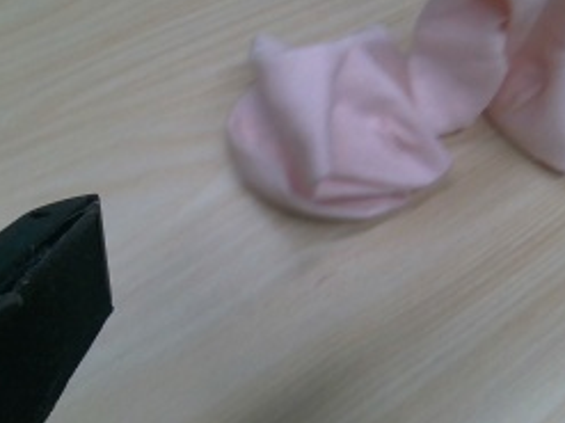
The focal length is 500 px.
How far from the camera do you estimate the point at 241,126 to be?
0.616ft

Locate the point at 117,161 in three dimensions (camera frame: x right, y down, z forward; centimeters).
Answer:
(-6.1, -1.9, 18.7)

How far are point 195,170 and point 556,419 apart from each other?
0.477 feet

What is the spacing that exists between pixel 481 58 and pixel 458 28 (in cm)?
1.4

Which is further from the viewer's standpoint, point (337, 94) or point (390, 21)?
point (390, 21)

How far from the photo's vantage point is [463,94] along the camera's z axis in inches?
7.56

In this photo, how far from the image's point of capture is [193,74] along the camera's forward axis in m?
0.209

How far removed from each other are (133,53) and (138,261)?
97mm

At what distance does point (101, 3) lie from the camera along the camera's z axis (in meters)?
0.227

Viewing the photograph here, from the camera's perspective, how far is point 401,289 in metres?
0.169

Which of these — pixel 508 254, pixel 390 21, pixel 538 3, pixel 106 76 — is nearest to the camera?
pixel 538 3

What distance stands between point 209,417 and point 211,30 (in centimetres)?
16.1

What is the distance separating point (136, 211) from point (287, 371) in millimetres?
76

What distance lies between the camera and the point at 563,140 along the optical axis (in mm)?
191

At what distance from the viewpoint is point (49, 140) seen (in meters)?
0.189

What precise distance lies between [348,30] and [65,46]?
0.413ft

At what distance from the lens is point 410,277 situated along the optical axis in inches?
6.73

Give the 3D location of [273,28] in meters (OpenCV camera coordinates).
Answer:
(-0.004, -0.085, 0.226)

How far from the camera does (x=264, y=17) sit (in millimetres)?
230

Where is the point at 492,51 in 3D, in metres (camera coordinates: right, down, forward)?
(0.076, -0.058, 0.173)

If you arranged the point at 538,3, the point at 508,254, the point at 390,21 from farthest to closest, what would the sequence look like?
the point at 390,21 > the point at 508,254 > the point at 538,3

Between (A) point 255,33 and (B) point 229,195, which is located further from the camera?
(A) point 255,33

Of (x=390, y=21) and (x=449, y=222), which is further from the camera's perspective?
(x=390, y=21)
